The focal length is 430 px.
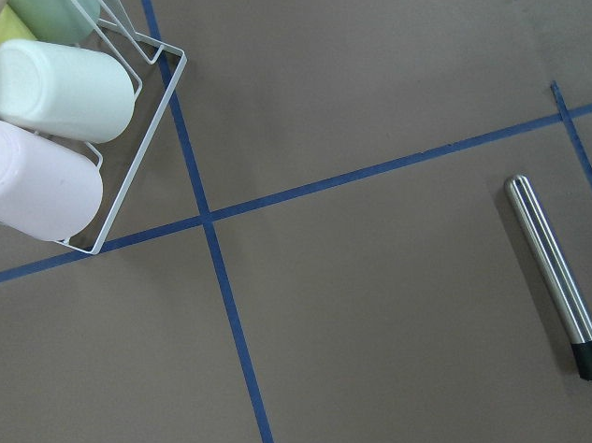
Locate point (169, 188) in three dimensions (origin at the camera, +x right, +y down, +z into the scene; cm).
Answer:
(-12.8, -3.4, 44.1)

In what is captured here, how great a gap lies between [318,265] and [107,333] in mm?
213

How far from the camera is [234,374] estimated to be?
0.414m

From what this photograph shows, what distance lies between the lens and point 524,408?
0.422 meters

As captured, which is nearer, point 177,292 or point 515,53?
point 177,292

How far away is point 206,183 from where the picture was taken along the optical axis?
44.4cm

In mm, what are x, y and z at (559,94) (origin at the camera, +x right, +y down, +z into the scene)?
(290, -140, 478)

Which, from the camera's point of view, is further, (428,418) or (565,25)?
(565,25)

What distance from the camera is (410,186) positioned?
0.453m

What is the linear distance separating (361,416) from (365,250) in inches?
6.29

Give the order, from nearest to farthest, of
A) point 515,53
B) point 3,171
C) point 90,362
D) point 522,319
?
point 3,171 → point 90,362 → point 522,319 → point 515,53

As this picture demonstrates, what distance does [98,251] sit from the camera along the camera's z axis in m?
0.427

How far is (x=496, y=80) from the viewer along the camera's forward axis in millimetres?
477

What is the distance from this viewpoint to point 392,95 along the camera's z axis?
469 millimetres

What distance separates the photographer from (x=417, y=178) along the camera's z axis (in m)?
0.455

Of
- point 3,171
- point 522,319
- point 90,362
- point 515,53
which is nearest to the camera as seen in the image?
point 3,171

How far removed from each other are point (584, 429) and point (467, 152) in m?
0.298

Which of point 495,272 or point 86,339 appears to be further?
point 495,272

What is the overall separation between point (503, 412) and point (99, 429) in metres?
0.384

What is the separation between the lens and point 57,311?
41.6 cm

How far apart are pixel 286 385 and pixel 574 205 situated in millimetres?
352

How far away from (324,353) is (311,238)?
0.113 m

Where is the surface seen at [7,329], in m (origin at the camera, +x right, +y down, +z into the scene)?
(-0.274, 0.103, 0.411)
